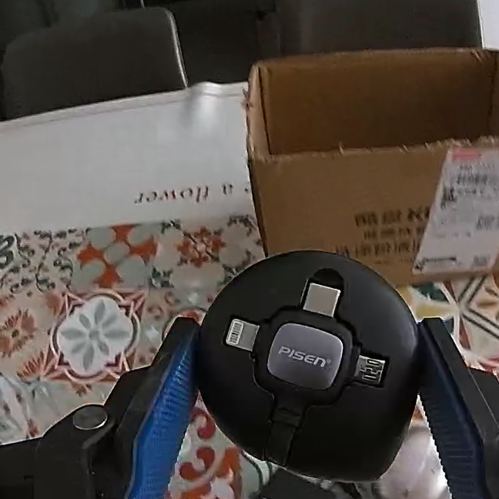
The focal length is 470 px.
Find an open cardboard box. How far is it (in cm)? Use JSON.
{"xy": [406, 163], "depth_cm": 31.3}
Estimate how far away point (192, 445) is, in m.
0.32
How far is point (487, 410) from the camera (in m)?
0.08
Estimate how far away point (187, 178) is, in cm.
55.2
